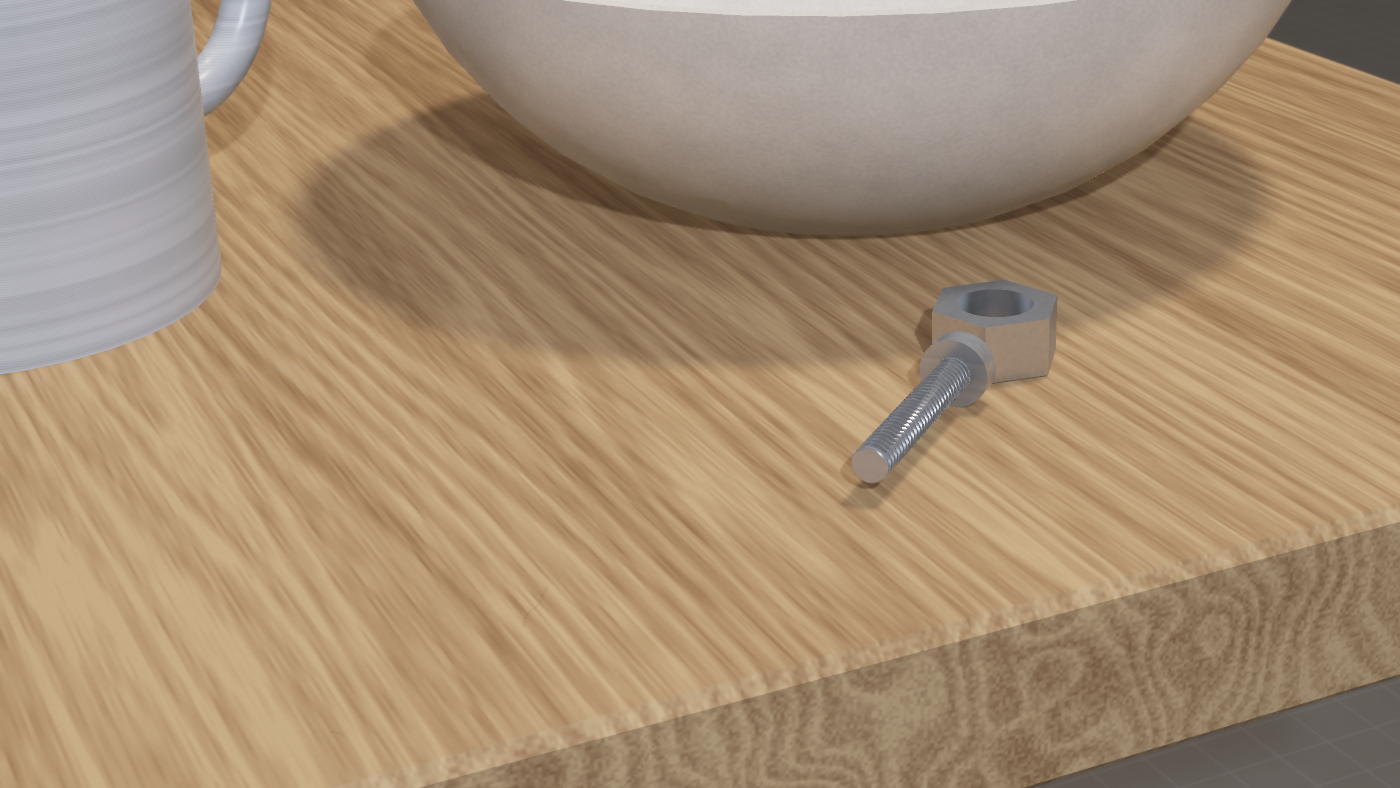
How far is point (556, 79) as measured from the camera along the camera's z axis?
421 millimetres

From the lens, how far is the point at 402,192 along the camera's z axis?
0.490m

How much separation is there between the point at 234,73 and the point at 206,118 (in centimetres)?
7.0

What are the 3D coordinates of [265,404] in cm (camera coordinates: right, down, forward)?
(-7.1, 0.2, 39.1)

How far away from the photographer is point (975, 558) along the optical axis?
13.12 inches

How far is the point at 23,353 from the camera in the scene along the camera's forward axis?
1.333 feet

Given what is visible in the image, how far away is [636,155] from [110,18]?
0.309 feet

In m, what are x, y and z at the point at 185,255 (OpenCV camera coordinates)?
(-0.092, -0.025, 0.427)

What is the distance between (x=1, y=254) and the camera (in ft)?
1.309

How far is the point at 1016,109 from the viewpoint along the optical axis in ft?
1.333

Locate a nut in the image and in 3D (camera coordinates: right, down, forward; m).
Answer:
(1003, 324), at (0.049, -0.011, 0.386)

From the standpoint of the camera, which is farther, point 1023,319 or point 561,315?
point 561,315

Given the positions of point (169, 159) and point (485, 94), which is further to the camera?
point (485, 94)

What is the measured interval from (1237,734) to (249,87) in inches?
44.94

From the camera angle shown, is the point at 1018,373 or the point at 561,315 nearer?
the point at 1018,373

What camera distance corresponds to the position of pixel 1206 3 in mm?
409

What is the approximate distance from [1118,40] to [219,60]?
181mm

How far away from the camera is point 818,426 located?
0.376m
